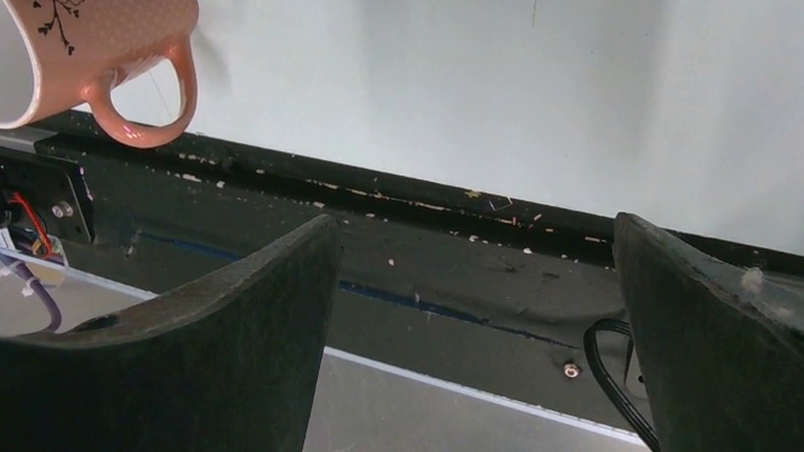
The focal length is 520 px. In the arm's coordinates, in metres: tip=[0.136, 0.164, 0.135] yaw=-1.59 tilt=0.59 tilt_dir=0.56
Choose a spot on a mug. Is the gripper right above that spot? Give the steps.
Mug: pixel (79, 9)
Where the gripper would land: (564, 106)
Error right in the image ≈ -0.198 m
Error up in the image ≈ 0.049 m
Image right, in the arm's axes = (cos(yaw), sin(yaw)) = (cos(-1.59), sin(-1.59)) = (-0.019, -1.000)
Image up, in the arm's axes = (-sin(yaw), cos(yaw)) = (1.000, -0.019)
Move = error right · image right + error up · image up = -0.198 · (-0.019, -1.000) + 0.049 · (1.000, -0.019) = (0.053, 0.197) m
Goal = tip + move = (0.136, 0.164) + (0.053, 0.197) = (0.189, 0.361) m
Distance to move = √(0.053² + 0.197²) = 0.204 m
Lined up (within 0.02 m)? 0.204 ≥ 0.02, so no
